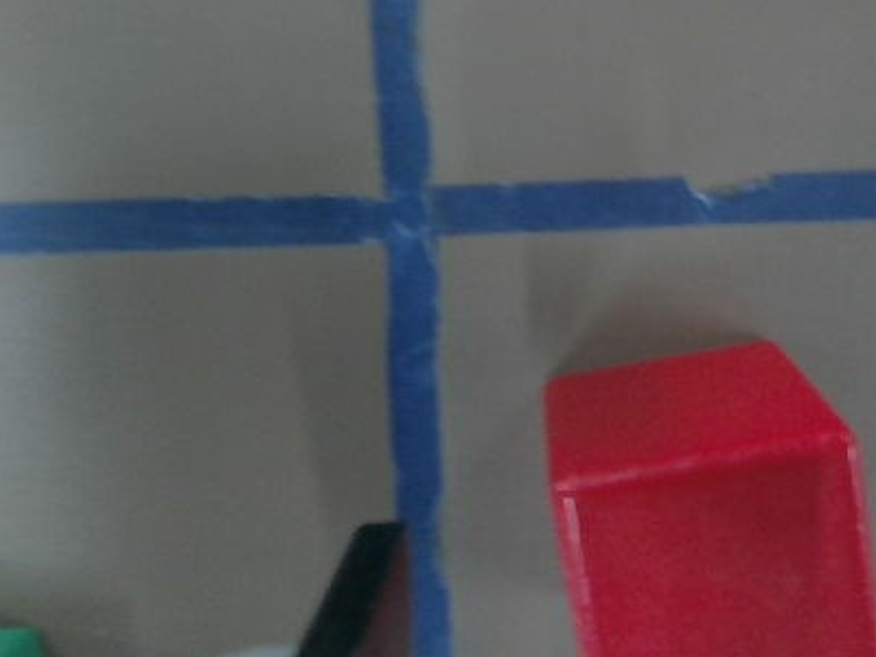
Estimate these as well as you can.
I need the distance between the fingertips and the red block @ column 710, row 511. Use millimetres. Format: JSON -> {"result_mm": 11}
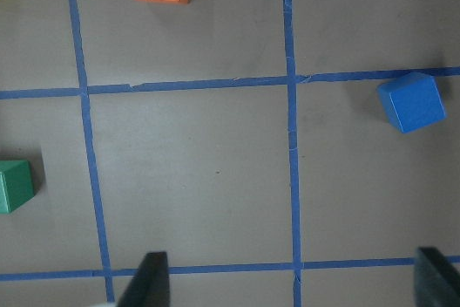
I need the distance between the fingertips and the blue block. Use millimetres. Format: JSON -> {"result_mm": 308}
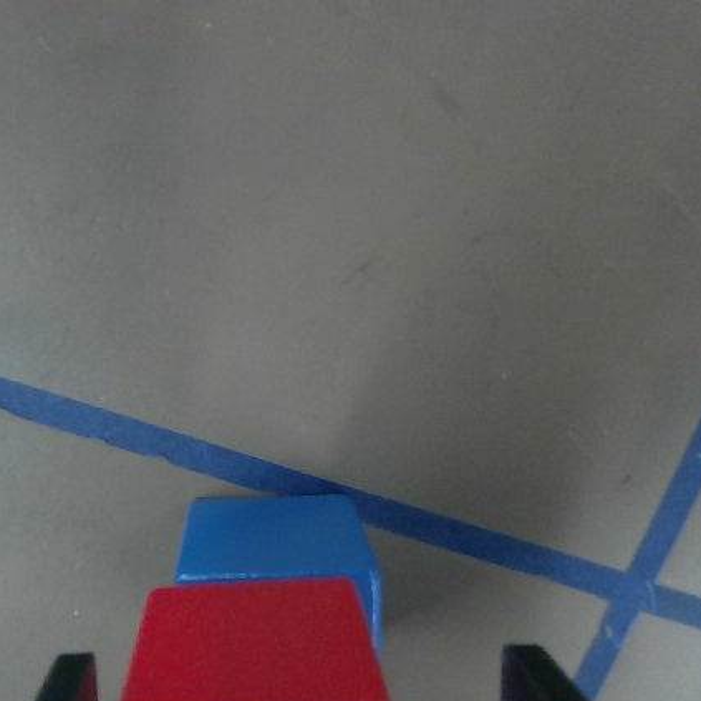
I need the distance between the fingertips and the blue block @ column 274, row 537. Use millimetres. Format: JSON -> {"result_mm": 45}
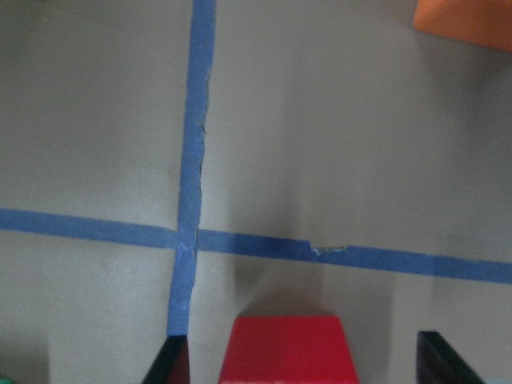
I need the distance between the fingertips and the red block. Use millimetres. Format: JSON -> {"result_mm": 13}
